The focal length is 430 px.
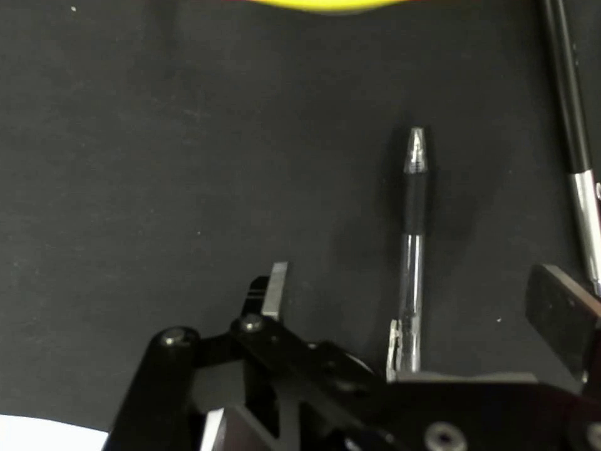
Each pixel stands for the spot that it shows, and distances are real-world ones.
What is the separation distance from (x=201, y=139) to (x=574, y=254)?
0.156 metres

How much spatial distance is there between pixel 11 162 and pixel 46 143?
0.058 feet

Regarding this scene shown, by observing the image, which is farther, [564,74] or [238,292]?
[238,292]

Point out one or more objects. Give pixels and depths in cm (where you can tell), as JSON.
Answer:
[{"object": "black-and-silver pen", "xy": [571, 113], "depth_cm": 14.2}, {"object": "black mat", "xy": [193, 156], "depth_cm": 16.8}, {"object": "clear pen", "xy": [412, 270]}]

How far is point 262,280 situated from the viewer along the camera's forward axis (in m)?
0.144

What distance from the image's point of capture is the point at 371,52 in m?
0.146

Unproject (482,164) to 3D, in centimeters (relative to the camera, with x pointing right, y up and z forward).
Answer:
(6.9, 2.3, 15.8)

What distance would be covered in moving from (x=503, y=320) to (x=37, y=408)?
0.792 ft

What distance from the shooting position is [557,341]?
0.132m

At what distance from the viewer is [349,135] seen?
6.24 inches

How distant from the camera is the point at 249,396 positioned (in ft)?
0.368

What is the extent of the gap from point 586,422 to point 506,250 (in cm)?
11.1

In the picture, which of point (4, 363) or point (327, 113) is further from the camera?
point (4, 363)

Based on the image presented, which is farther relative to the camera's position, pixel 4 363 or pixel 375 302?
pixel 4 363

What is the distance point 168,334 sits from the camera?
111 millimetres

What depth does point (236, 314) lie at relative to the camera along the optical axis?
0.198m

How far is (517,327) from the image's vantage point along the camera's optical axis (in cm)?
18.7

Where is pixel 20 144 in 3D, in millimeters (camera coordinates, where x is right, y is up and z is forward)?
(-108, 31, 172)
